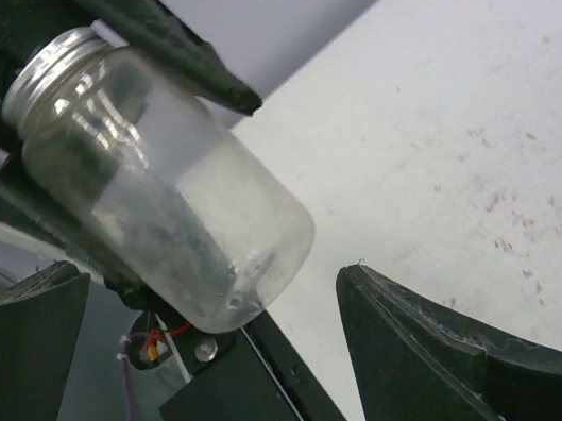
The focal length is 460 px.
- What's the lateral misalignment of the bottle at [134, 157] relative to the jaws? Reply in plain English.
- 0.027 m left.
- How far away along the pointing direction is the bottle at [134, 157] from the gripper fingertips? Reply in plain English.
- 0.039 m ahead.
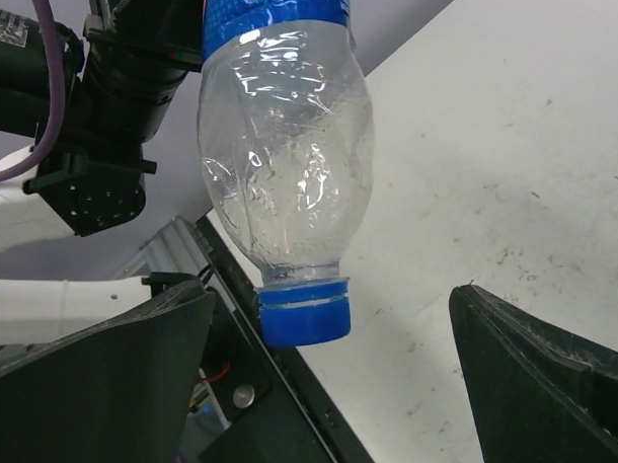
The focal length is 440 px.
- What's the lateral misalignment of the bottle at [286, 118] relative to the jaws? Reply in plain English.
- 0.012 m left.
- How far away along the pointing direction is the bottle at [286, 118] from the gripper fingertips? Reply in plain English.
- 0.025 m ahead.
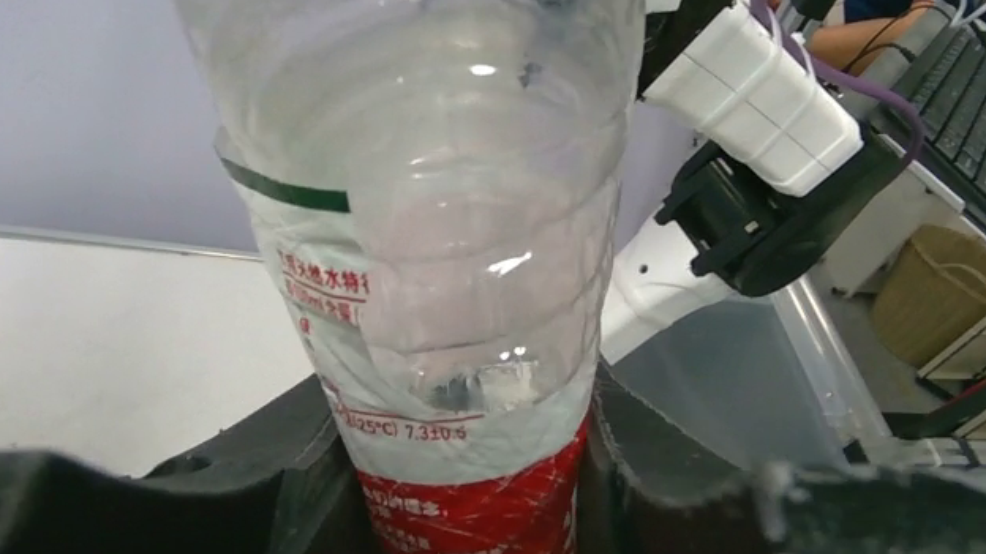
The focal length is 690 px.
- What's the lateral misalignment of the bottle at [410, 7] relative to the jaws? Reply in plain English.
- 0.003 m left.
